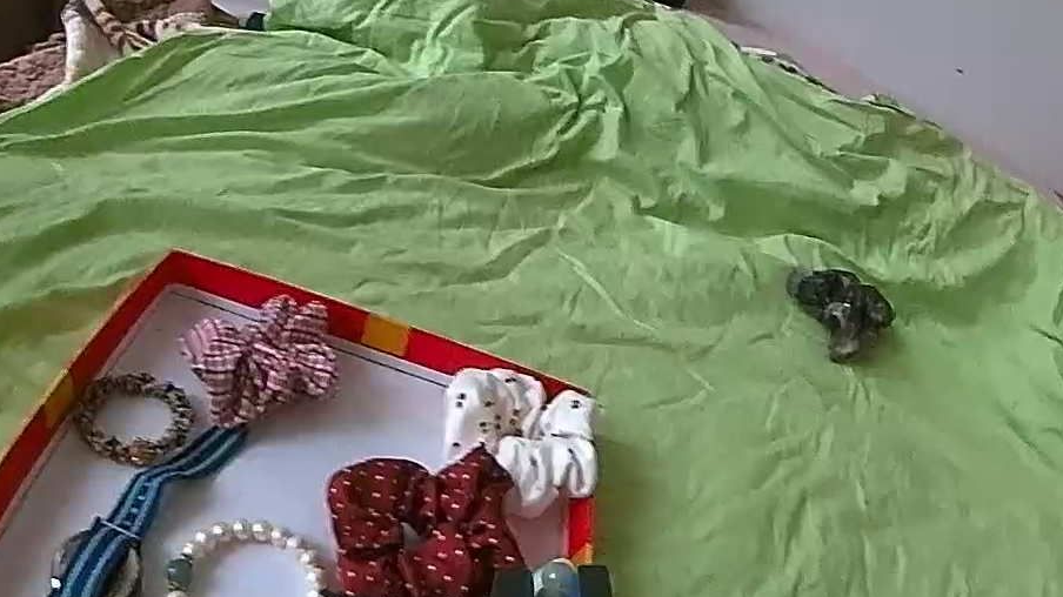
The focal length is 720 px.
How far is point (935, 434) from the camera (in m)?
0.584
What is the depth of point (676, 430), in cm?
46.8
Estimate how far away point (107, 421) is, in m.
0.307
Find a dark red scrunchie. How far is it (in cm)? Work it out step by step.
Pixel: (456, 508)
Endpoints: (337, 541), (505, 523)
Size in pixels = √((505 − 337)² + (541 − 523)²) = 169 px
True size ≈ 7.5 cm
Depth = focal length × true size / size in pixels = 720 × 7.5 / 169 = 32.0 cm
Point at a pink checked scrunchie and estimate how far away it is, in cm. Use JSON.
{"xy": [274, 360], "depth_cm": 33.8}
